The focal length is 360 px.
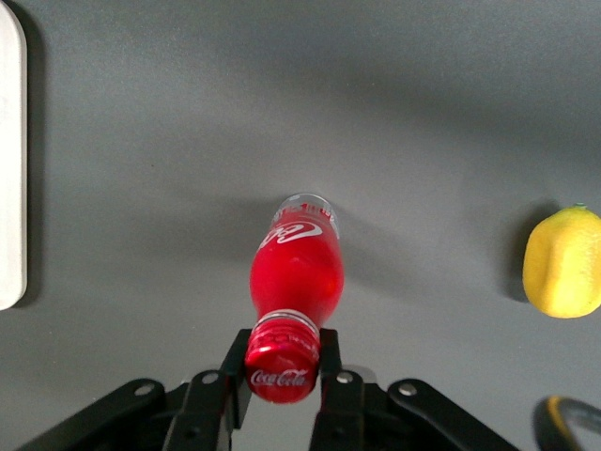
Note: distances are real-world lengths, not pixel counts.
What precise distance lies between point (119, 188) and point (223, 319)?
14.5 centimetres

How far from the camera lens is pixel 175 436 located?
77mm

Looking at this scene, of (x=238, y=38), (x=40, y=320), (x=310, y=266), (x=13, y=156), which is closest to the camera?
(x=310, y=266)

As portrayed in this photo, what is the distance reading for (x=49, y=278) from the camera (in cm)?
32.8

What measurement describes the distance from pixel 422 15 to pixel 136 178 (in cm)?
25.1

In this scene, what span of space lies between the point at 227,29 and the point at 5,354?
374 millimetres

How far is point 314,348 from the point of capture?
0.414 ft

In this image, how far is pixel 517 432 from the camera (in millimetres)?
349

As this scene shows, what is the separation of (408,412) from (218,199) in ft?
0.78

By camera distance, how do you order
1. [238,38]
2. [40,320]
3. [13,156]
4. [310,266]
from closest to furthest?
[310,266]
[238,38]
[13,156]
[40,320]

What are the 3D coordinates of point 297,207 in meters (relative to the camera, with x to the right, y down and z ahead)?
(-0.005, -0.013, 0.245)

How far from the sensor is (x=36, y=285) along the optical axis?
1.086ft

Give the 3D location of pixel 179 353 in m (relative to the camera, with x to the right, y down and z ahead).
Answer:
(-0.119, 0.122, 0.343)

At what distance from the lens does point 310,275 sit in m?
0.16

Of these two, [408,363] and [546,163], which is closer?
[546,163]

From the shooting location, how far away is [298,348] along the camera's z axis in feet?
0.40

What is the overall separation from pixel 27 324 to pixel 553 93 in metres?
0.49

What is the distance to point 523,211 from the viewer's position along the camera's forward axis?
28.8cm

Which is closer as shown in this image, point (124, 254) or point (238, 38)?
point (238, 38)

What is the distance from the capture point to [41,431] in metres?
0.38

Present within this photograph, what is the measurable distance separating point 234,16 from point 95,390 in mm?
370

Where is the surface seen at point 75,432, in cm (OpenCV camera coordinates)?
(-5.5, 4.9, 8.6)

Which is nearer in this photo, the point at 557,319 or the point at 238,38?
the point at 238,38
